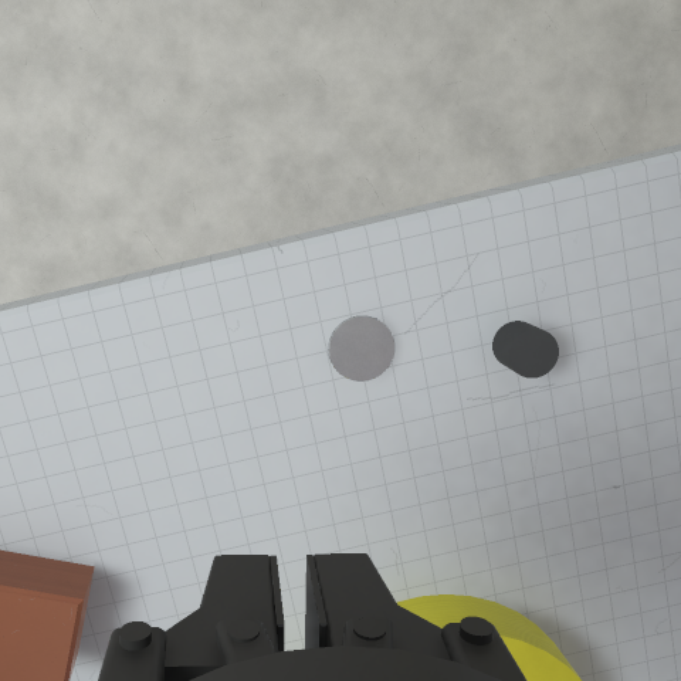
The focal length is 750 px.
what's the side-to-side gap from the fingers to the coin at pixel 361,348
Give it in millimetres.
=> 33 mm right
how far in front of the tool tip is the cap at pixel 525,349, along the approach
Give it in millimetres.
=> 115 mm
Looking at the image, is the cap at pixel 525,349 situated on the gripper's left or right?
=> Right
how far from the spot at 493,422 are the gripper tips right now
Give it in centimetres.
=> 15.3 cm
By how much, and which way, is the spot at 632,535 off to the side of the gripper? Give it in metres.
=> 0.136 m right
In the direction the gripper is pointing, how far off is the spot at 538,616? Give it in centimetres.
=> 12.6 cm
